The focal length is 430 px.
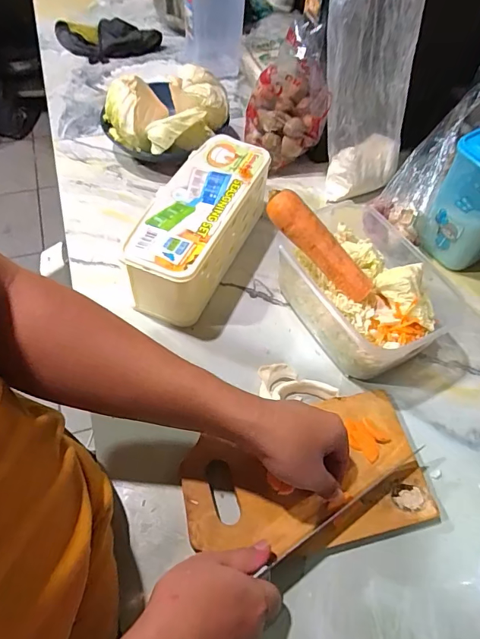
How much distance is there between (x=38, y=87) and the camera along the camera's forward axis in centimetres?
210.6

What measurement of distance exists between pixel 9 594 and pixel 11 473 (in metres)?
0.064

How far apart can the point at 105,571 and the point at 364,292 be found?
35.9cm

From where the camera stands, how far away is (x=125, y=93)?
2.052 ft

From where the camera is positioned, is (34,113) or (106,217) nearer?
(106,217)

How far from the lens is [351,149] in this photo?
2.051 ft

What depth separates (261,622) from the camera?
0.999ft

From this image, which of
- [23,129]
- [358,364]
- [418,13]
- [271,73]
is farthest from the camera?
[23,129]

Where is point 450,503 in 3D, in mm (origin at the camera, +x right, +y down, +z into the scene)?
(205, 180, 422)

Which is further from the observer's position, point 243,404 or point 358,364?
point 358,364

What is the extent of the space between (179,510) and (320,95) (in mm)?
555

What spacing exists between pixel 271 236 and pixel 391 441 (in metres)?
0.308

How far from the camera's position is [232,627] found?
0.934 ft

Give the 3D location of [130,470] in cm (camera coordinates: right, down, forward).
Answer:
(-11.3, 15.6, 43.8)

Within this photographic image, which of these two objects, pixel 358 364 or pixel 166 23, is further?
pixel 166 23

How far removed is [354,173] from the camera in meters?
0.627

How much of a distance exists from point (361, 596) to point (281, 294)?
0.332 meters

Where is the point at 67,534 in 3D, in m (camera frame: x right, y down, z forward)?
(-0.112, 0.140, 0.274)

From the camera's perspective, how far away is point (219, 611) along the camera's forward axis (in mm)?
285

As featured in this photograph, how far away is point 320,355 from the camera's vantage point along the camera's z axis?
507 millimetres

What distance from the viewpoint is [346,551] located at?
0.389 m

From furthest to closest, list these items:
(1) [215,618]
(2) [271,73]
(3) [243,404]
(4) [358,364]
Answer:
(2) [271,73] > (4) [358,364] > (3) [243,404] > (1) [215,618]

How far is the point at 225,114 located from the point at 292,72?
134 mm
